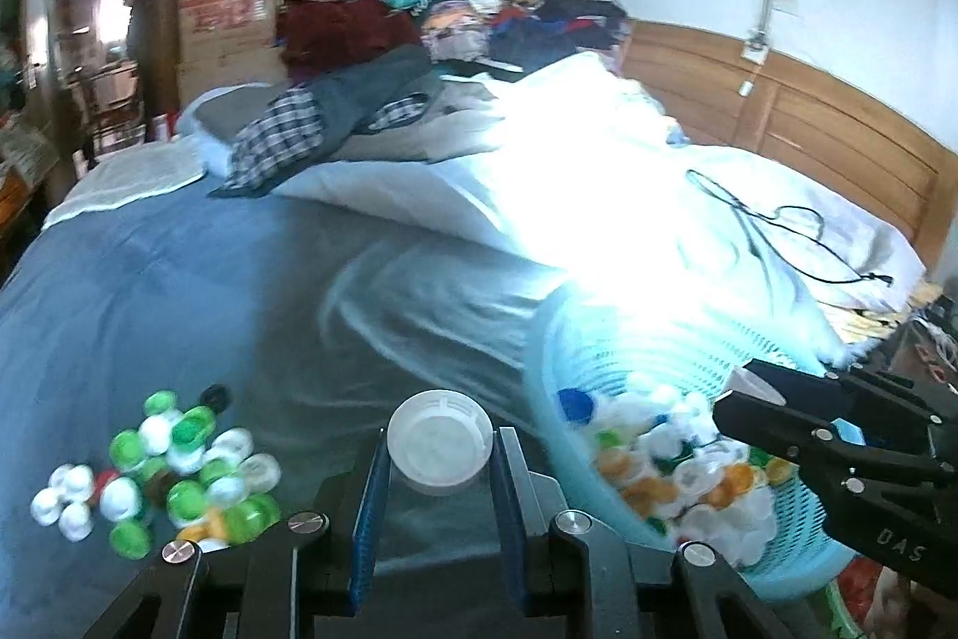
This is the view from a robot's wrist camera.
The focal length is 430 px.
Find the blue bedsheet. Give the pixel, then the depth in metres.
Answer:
column 155, row 296, 0.470 m
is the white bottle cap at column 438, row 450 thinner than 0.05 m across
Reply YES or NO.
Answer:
YES
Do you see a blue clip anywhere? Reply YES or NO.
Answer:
NO
